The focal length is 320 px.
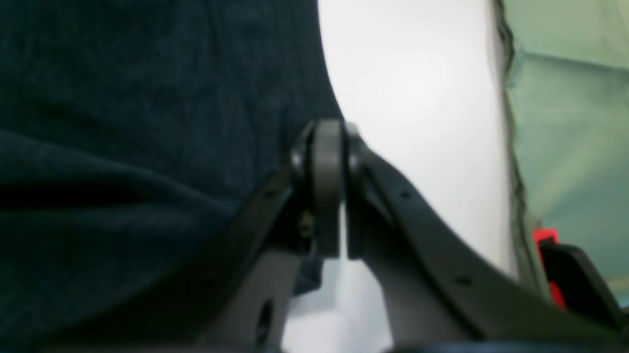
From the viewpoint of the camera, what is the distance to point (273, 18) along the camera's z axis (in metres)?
0.163

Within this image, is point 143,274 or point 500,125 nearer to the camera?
point 143,274

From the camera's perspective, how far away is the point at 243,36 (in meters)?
0.154

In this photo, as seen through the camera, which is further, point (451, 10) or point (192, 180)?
point (451, 10)

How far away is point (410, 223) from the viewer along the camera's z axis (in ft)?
0.233

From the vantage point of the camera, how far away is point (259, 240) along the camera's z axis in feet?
0.227

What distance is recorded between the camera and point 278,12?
16.5 centimetres

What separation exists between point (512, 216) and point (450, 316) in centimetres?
19.9

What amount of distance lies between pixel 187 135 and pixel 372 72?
0.357 feet

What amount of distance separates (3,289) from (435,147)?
201 mm

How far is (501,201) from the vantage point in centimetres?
21.4

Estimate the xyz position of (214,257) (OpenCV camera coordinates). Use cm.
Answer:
(-1.9, 1.6, 6.5)

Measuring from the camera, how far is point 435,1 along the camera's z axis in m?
0.219

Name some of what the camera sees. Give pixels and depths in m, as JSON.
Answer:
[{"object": "T-shirt", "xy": [108, 78], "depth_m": 0.129}, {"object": "pale green sheet", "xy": [598, 135], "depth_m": 0.281}]

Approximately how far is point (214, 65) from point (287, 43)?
3.9 cm

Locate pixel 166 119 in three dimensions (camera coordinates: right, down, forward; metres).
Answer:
(-0.059, -0.023, 0.133)

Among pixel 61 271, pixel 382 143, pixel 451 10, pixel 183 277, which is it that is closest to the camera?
pixel 183 277

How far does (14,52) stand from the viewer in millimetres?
120
